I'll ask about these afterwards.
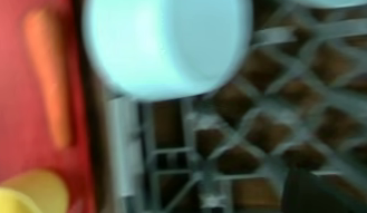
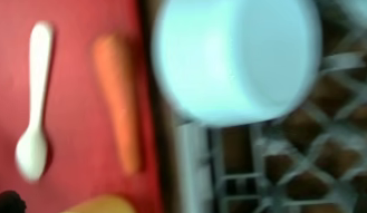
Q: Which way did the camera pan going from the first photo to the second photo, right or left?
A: left
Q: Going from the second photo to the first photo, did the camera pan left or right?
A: right
